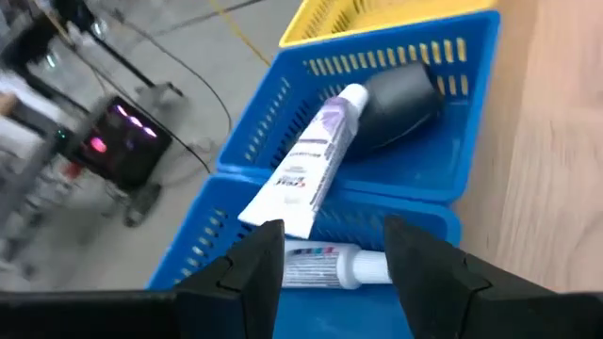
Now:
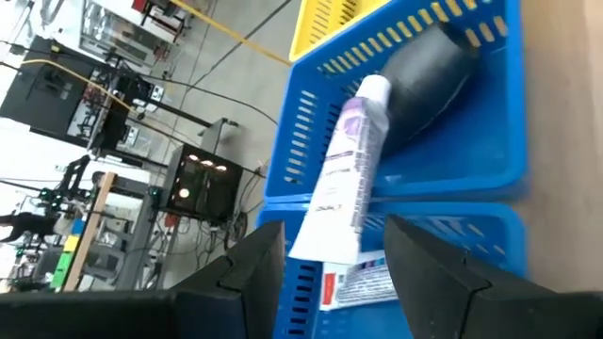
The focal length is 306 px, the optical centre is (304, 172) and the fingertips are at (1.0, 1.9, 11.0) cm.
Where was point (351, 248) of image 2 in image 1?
[306, 224]
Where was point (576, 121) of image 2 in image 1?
[496, 175]
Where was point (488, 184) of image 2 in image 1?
[435, 195]
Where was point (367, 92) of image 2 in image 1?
[349, 97]
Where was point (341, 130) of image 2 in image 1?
[319, 120]
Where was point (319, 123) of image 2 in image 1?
[287, 113]
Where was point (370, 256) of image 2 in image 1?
[307, 245]
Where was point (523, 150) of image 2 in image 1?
[466, 177]
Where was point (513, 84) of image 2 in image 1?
[469, 127]
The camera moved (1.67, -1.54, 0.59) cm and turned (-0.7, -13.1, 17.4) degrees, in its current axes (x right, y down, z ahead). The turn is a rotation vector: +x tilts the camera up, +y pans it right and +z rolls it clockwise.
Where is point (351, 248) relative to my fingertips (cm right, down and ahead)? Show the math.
In image 1: (306, 224)
Lens distortion: small
Corrected for the turn = (306, 224) rotated by (0.7, 13.1, -17.4) degrees = (392, 208)
Parallax in x = 392 − 351 = 41 px
Pixels from centre = 392 − 304 = 88 px
Depth = (focal length × move right − pixels from centre × move ahead) ÷ parallax = (306 × 1.67 − 88 × 0.59) ÷ 41 = (511.02 − 51.92) ÷ 41 = 459.1 ÷ 41 = 11.2 cm
Right of the camera = (x − centre x) × depth ÷ focal length = (351 − 304) × 11.2 ÷ 306 = 1.7 cm
Down from the camera = (y − centre y) × depth ÷ focal length = (248 − 172) × 11.2 ÷ 306 = 2.8 cm
Offset = (right, down, depth) − fingertips = (1.7, 2.8, 11.2) − (1.0, 1.9, 11.0) = (0.7, 0.9, 0.2) cm
Between the fingers? yes
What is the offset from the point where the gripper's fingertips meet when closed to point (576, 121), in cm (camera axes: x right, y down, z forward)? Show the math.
In image 1: (496, 175)
Lens distortion: small
Corrected for the turn = (496, 175) rotated by (0.7, 13.1, -17.4) degrees = (601, 90)
Parallax in y = 90 − 121 = -31 px
Pixels from centre = 90 − 172 = -82 px
Depth = (focal length × move down − pixels from centre × move ahead) ÷ parallax = (306 × (-1.54) − (-82) × 0.59) ÷ (-31) = (-471.24 − (-48.38)) ÷ (-31) = -422.86 ÷ (-31) = 13.6 cm
Right of the camera ≈ 12.3 cm
Down from the camera ≈ -2.3 cm
Offset = (right, down, depth) − fingertips = (12.3, -2.3, 13.6) − (1.0, 1.9, 11.0) = (11.3, -4.2, 2.6) cm
Between the fingers? no
